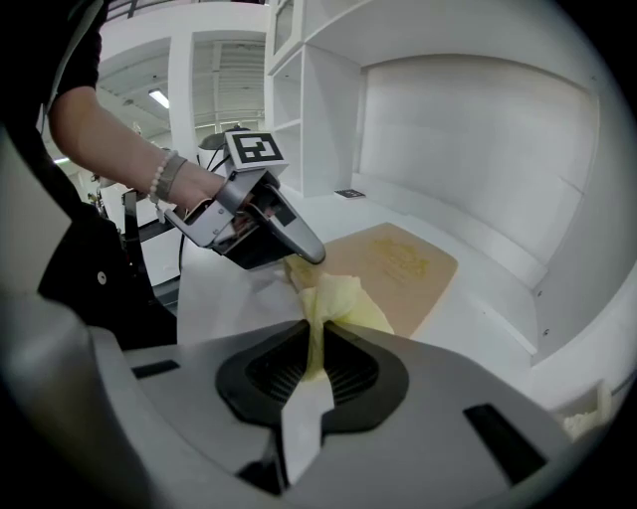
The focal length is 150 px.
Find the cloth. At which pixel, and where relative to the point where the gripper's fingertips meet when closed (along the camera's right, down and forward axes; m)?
(337, 299), offset (0.022, -0.016, 0.000)

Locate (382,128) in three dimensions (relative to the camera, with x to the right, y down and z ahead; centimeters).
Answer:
(23.0, -42.6, 42.2)

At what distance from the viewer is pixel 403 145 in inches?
15.33

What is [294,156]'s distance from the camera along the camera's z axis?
2.108 feet

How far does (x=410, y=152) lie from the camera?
0.379 meters

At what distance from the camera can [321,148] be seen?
1.460ft

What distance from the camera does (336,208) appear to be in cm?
44.6

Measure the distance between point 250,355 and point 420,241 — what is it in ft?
0.910

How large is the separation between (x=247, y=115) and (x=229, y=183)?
6139mm

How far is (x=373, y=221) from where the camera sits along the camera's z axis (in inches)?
15.13

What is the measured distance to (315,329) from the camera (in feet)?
0.326

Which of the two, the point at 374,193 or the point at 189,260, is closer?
the point at 189,260

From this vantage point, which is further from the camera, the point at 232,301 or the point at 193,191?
the point at 232,301

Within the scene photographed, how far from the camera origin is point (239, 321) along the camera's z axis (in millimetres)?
153

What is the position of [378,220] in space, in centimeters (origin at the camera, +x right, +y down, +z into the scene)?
(16.8, -7.9, 39.1)

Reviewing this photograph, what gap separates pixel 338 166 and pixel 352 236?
401 mm

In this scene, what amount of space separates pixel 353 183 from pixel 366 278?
1.748 ft

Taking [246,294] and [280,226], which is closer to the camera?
[280,226]
